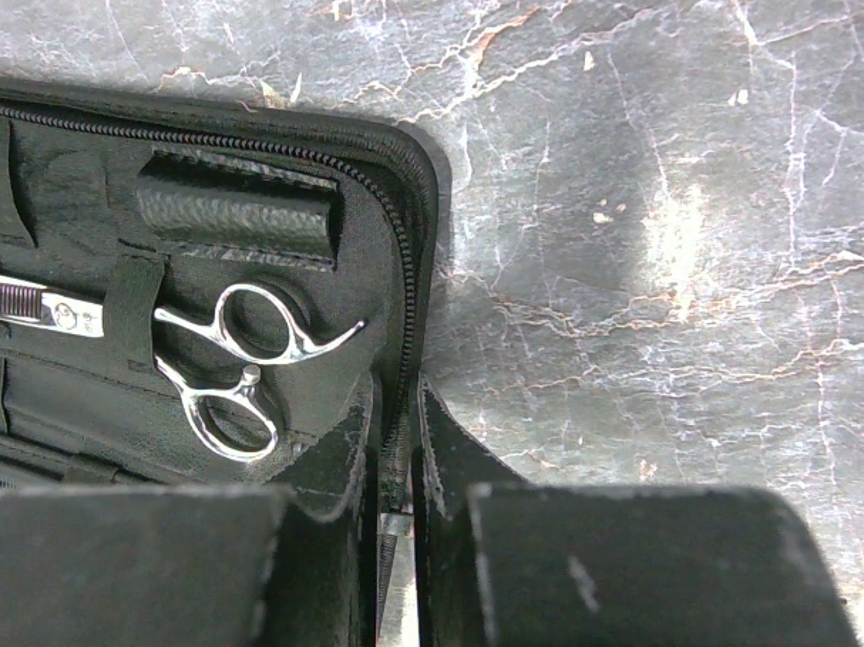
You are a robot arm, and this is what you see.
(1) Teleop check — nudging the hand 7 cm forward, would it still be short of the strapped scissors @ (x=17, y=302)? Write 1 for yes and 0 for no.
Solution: 0
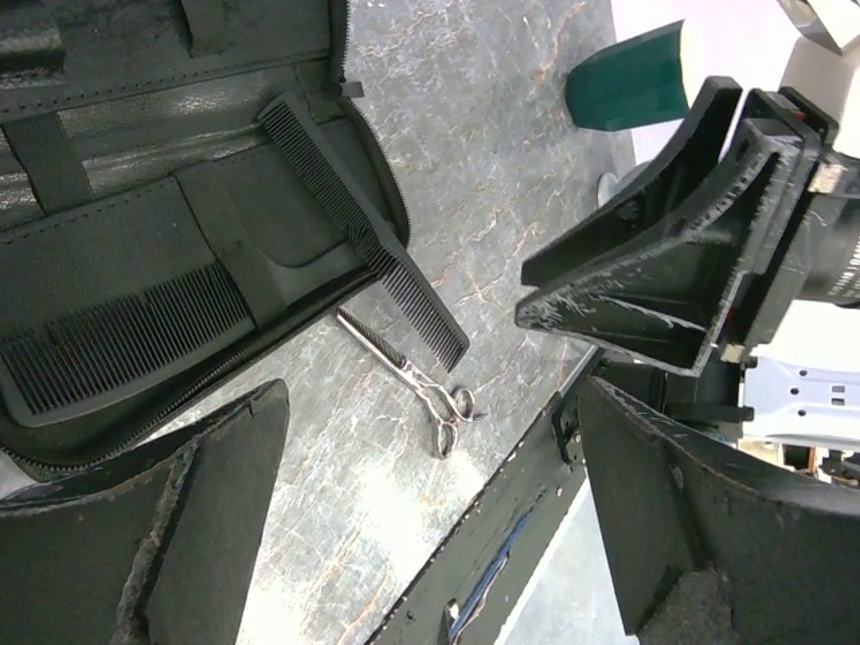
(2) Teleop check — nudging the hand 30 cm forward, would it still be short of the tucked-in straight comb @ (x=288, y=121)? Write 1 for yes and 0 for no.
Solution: 0
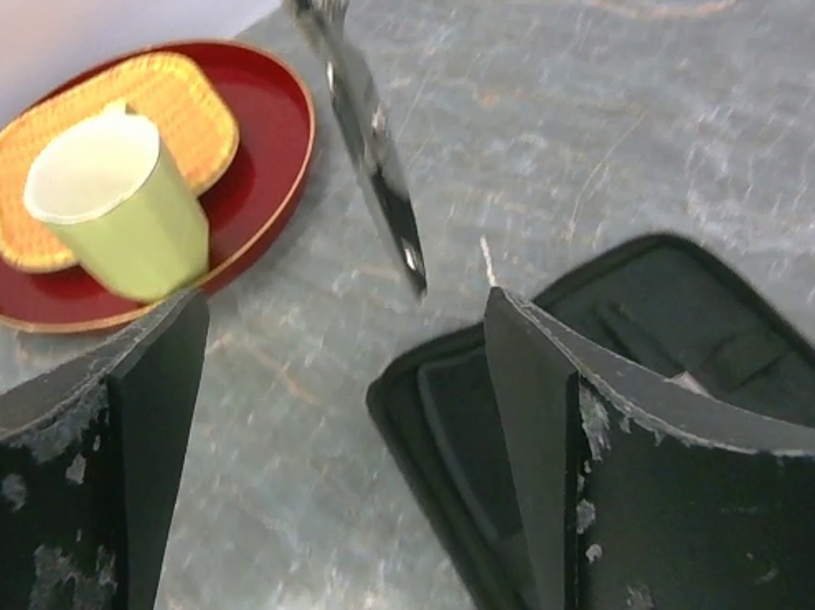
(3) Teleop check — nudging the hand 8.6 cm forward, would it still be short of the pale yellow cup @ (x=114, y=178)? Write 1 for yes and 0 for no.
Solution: 1
